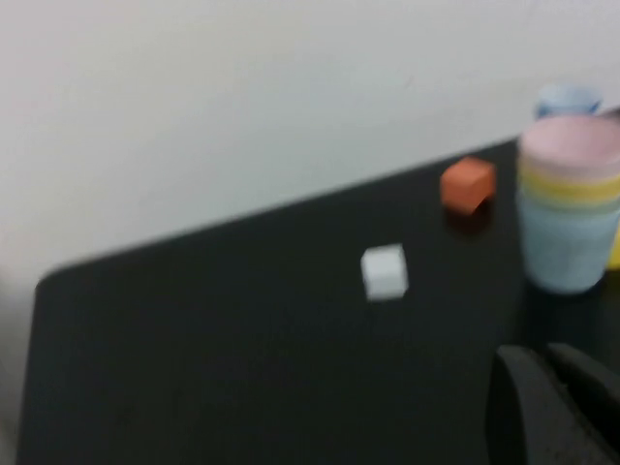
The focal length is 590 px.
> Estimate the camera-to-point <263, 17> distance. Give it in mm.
569 mm.
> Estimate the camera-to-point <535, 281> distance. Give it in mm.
515 mm.
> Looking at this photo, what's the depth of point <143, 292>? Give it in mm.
588 mm.
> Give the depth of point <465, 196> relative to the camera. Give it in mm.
614 mm.
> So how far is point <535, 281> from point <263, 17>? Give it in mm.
350 mm.
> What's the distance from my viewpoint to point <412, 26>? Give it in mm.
623 mm.
